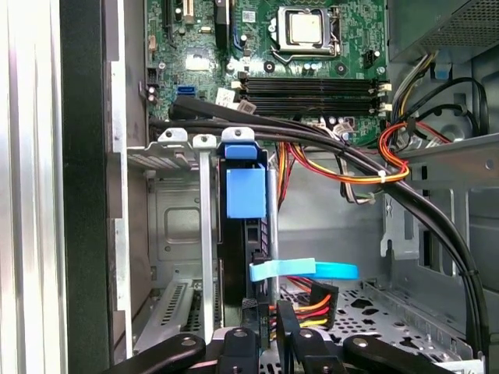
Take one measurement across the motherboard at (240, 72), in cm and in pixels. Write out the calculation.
Real size ≈ 24.5 cm
Endpoints: (146, 72), (385, 72)
Apparent size = 385 - 146 = 239 px
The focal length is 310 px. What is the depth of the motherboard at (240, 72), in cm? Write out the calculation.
Depth = focal length × real size / apparent size = 310 × 24.5 / 239 = 31.8 cm
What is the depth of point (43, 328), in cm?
30.5
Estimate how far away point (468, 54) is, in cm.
32.4
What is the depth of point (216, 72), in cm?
30.7
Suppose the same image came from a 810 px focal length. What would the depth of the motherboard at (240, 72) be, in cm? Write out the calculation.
Depth = focal length × real size / apparent size = 810 × 24.5 / 239 = 83.0 cm
